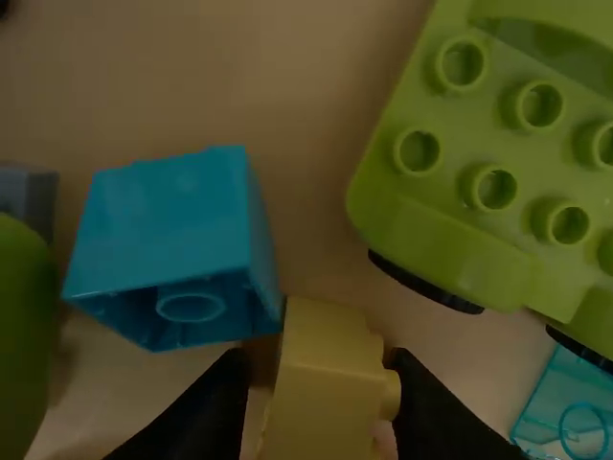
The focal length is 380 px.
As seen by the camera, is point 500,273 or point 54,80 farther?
point 54,80

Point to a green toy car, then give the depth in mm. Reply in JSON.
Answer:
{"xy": [479, 183], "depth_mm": 68}

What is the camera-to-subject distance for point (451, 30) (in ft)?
0.214

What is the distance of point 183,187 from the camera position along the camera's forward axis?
0.229 ft

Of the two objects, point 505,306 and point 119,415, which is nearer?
point 505,306

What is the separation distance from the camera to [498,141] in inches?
2.73

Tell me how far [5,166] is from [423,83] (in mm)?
92

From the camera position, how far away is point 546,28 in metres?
0.060

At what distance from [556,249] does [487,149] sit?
0.082 ft

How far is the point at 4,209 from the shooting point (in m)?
0.082

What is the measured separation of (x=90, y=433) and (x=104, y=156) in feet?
0.247

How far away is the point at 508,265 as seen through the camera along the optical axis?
2.55 inches

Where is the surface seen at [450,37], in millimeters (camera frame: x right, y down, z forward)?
(24, -34, 65)

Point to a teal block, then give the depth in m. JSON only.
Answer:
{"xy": [178, 241], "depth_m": 0.064}

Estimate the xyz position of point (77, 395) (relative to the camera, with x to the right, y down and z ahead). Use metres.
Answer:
(-0.064, 0.043, 0.099)

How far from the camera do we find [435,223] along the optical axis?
66 mm

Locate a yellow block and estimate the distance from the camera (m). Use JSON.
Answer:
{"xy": [326, 393], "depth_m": 0.071}

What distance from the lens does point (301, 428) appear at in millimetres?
72

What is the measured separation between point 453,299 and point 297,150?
0.048m
